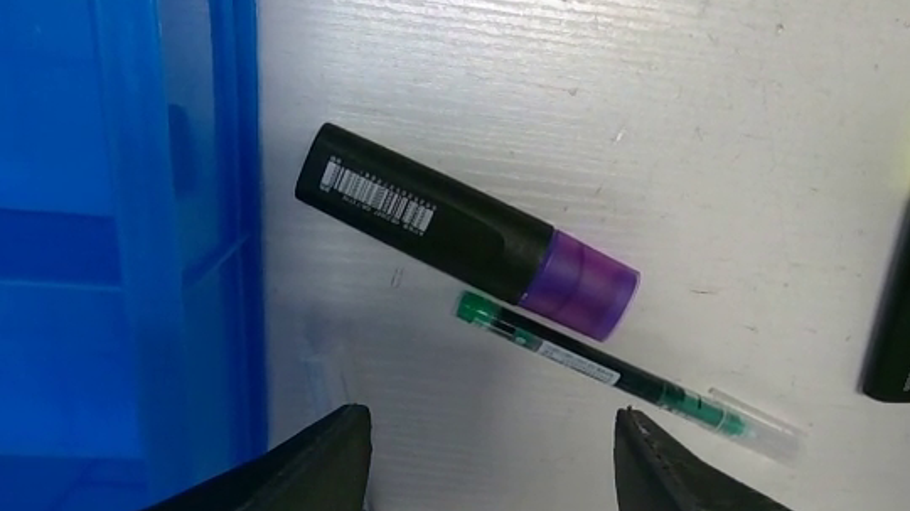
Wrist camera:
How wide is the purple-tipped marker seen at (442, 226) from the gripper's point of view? 2.6 cm
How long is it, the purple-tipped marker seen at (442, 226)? 10.5 cm
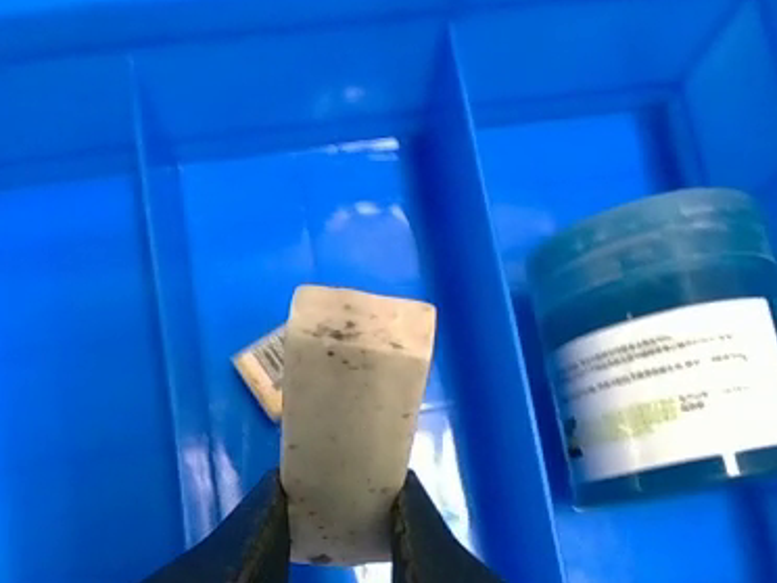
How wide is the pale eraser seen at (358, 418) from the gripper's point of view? 2.0 cm
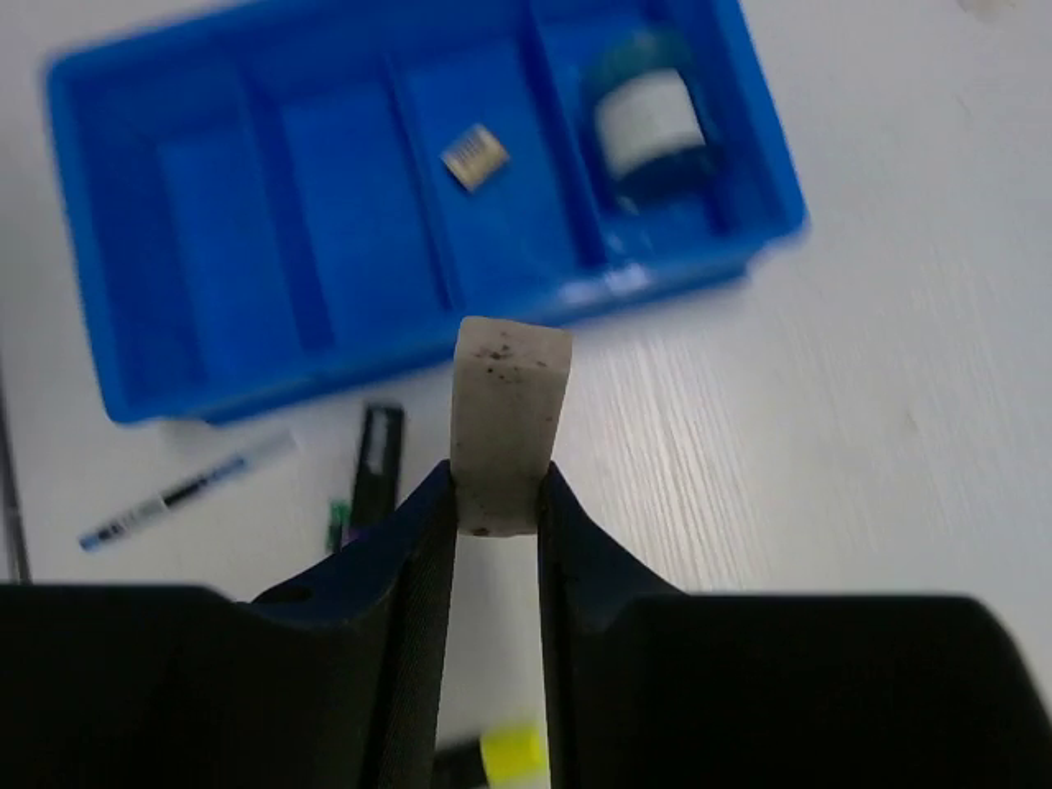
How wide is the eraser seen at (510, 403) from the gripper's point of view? 2.0 cm
